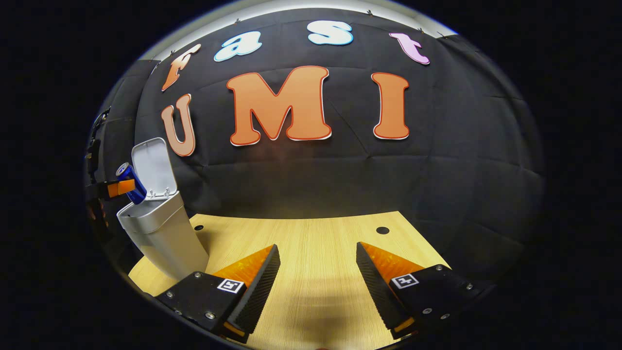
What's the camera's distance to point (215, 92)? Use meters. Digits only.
0.436
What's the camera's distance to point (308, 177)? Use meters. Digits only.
0.578
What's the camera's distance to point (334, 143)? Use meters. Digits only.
0.524
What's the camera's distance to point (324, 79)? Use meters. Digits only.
0.431
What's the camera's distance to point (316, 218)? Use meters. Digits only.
0.661
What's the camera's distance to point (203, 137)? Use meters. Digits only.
0.507
